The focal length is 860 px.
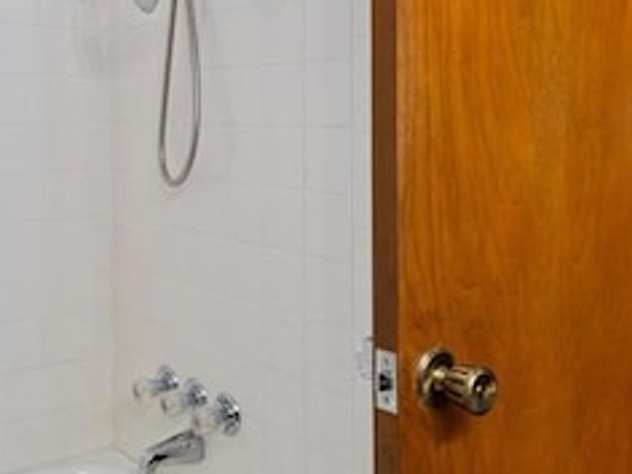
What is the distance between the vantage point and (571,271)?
119 centimetres

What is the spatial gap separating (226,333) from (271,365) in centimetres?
14

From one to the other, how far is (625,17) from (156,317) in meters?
1.10

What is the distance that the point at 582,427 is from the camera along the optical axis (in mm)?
1239

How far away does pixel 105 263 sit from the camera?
78.3 inches

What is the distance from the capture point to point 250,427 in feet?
5.49

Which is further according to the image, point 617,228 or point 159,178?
point 159,178

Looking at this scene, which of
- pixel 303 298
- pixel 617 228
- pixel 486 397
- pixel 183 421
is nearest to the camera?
pixel 486 397

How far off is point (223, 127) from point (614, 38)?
28.2 inches

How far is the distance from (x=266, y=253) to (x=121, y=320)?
21.9 inches

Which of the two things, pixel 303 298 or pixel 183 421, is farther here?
pixel 183 421

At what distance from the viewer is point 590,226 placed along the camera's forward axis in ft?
3.97

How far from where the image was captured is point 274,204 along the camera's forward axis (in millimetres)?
1572

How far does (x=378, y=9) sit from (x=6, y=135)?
112 centimetres

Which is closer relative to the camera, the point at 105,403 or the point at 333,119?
the point at 333,119

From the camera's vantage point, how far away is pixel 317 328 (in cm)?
152

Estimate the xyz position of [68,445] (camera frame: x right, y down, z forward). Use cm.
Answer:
(-57, 47, 197)

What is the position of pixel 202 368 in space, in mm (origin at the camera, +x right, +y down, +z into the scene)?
(-236, 260, 1773)

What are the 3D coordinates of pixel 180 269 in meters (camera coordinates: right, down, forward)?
(-0.29, 0.07, 1.80)

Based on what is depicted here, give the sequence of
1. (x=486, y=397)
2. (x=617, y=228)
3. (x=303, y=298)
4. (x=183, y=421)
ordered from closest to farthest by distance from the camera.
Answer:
(x=486, y=397) < (x=617, y=228) < (x=303, y=298) < (x=183, y=421)

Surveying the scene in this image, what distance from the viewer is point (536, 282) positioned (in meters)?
1.14

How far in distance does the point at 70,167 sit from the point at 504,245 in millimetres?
1124

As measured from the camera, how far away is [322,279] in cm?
151
